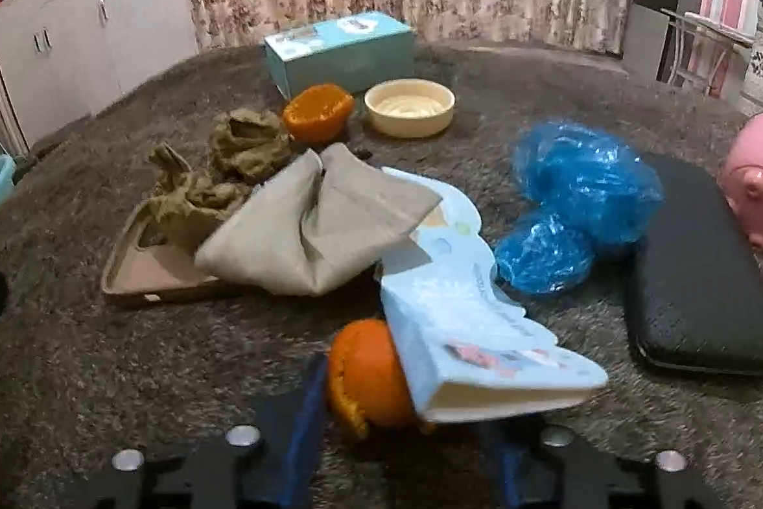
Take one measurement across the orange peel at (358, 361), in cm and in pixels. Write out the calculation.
True size ≈ 3.0 cm
Opposite edges: (348, 324), (377, 427)
Size in the image = sqrt((377 - 348)^2 + (427 - 324)^2) = 107 px
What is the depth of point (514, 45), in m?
2.26
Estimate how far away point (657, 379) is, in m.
0.12
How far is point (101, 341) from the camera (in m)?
0.14
